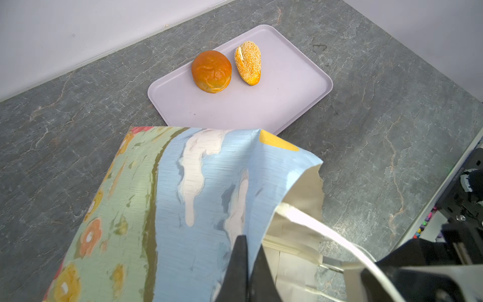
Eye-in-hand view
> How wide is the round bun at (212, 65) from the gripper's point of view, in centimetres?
Probably around 8.8 cm.
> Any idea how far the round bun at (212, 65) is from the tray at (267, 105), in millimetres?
Close to 148 mm.
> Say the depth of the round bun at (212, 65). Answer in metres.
Estimated at 0.371 m.
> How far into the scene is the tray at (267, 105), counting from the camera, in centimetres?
The depth is 39.8 cm.
